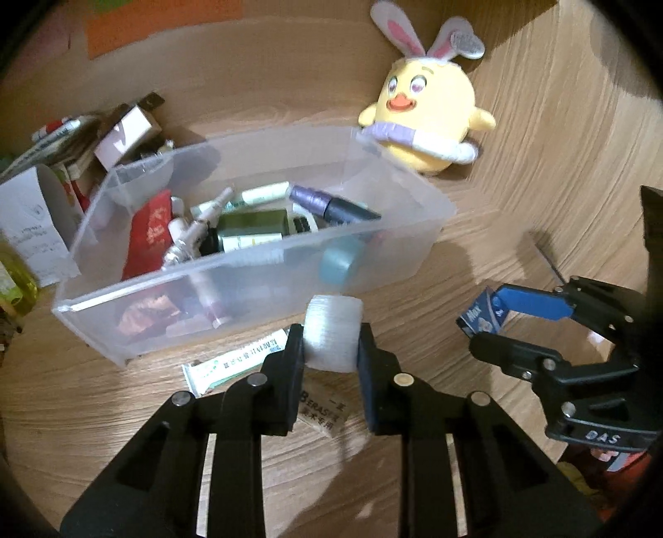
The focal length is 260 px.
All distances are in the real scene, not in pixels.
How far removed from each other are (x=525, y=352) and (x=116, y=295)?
200 mm

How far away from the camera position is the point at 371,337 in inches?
4.13

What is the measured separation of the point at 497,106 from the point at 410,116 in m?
0.148

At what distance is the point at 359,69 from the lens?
0.301 meters

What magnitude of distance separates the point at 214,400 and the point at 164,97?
1.136ft

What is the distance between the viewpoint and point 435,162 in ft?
0.943

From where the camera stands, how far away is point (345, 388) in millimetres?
146

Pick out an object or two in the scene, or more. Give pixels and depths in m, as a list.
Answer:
- white roll (333, 333): 0.107 m
- bin (248, 265): 0.117 m

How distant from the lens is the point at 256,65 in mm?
244

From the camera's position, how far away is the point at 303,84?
0.292 metres

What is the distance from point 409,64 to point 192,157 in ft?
0.946

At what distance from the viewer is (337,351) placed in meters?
0.107

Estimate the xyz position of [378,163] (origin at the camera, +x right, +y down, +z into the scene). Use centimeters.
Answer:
(4.4, -9.7, 21.9)

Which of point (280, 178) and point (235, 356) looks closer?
point (235, 356)

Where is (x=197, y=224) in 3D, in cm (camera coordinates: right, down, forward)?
(-9.3, -3.0, 15.9)

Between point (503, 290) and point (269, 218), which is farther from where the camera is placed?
point (269, 218)

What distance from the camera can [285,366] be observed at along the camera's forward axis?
8.9 cm

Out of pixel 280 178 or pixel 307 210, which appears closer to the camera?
pixel 307 210
